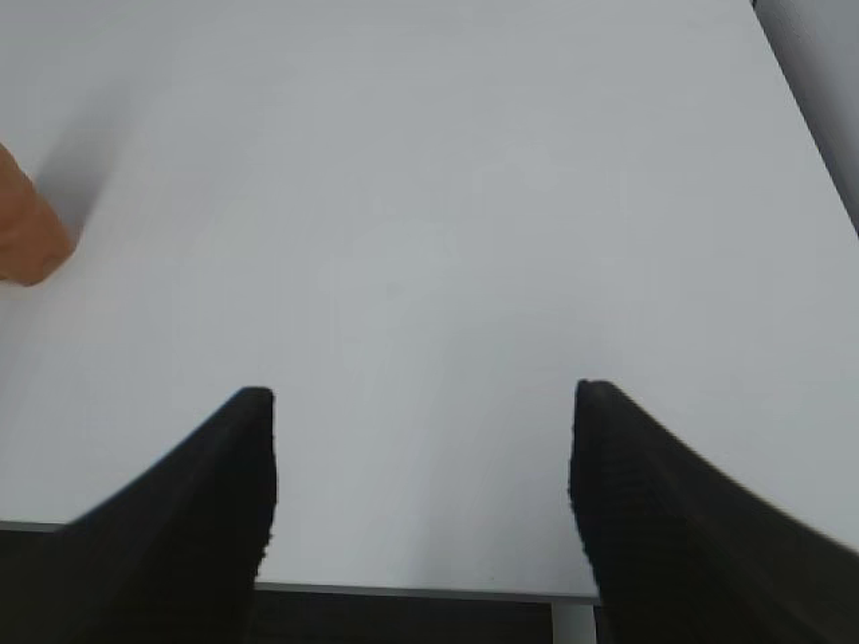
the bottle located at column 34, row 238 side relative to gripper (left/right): left
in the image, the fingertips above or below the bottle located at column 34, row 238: below
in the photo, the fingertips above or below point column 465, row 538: above
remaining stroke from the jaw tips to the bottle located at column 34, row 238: 31.9 cm
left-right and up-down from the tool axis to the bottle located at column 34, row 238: 25.0 cm to the left and 7.1 cm down
